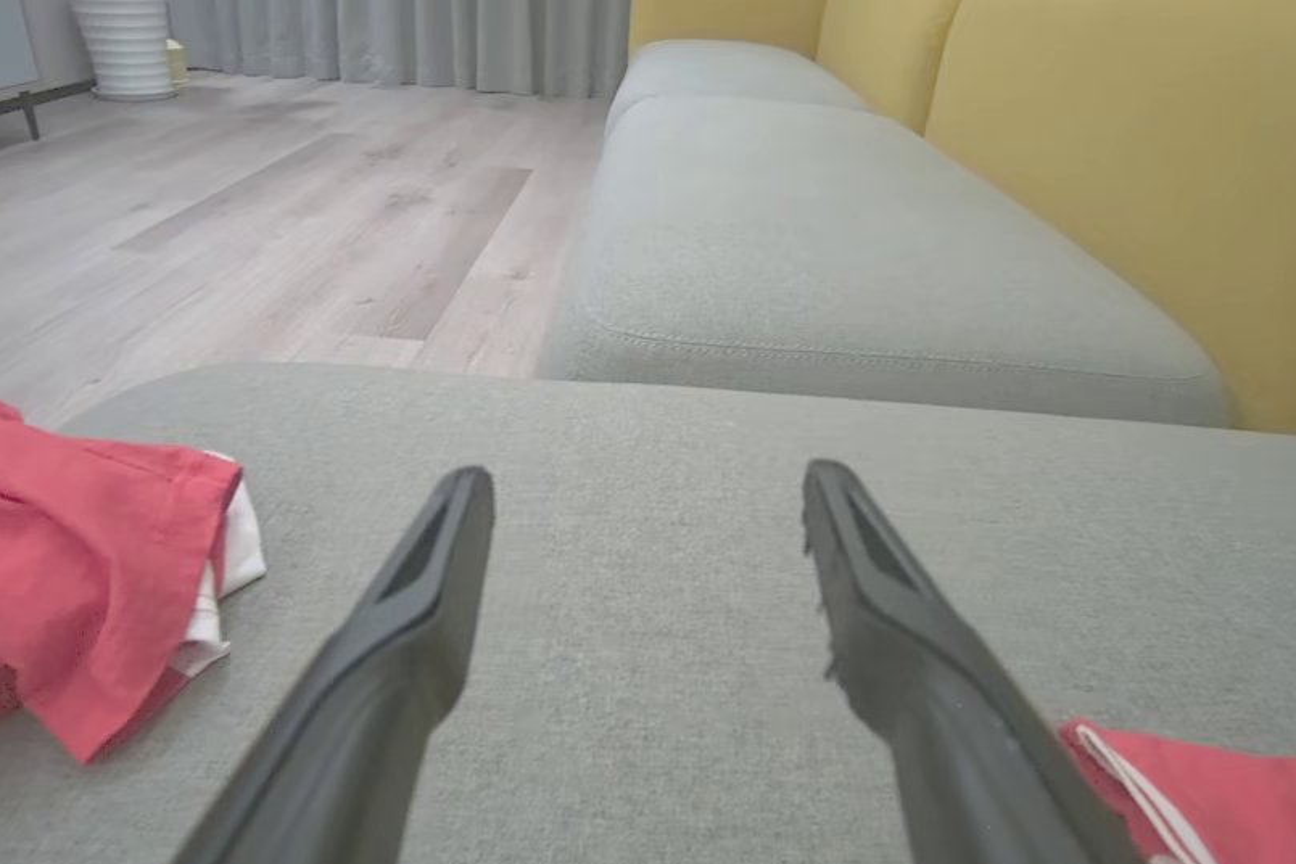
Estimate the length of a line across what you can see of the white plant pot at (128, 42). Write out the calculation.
Real size ≈ 27.6 cm
Edge pixels: (87, 47), (166, 39)
Apparent size = sqrt((166 - 87)^2 + (47 - 39)^2) = 79 px
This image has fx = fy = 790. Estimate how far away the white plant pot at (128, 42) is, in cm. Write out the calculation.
Distance = focal length * real size / apparent size = 790 * 27.6 / 79 = 276.0 cm
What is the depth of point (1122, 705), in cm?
25.3
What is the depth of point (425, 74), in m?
3.58
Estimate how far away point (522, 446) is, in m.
0.38
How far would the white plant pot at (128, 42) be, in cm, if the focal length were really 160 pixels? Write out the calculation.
Distance = focal length * real size / apparent size = 160 * 27.6 / 79 = 55.9 cm
